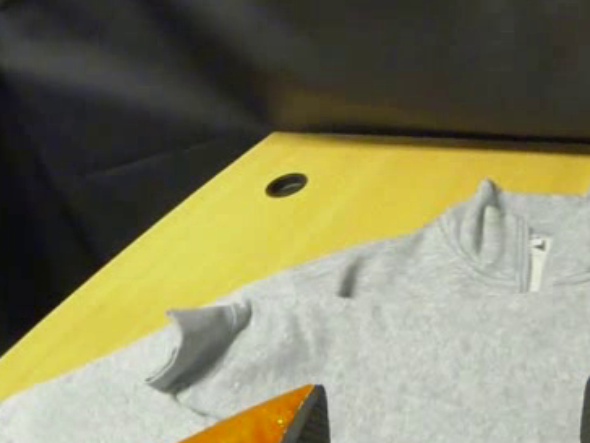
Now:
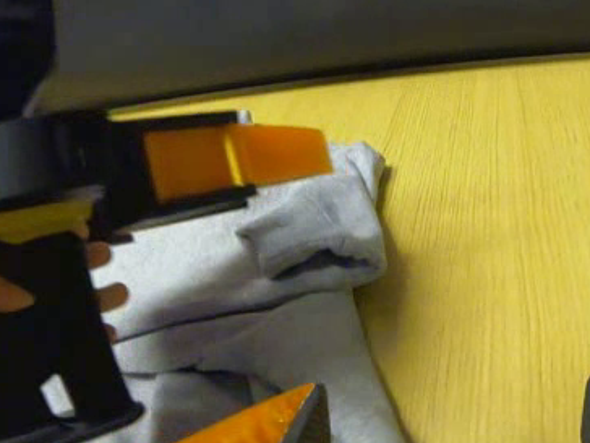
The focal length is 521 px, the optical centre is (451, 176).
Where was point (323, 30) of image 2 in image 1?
out of view
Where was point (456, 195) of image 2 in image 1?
out of view
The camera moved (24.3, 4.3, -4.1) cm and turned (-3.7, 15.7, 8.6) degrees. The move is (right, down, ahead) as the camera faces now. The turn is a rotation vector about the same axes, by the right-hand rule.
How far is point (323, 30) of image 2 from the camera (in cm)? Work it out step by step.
In image 1: out of view, so can't triangulate
Depth by eye ≈ 56.9 cm
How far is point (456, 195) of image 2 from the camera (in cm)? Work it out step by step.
In image 1: out of view, so can't triangulate
Depth by eye ≈ 40.3 cm
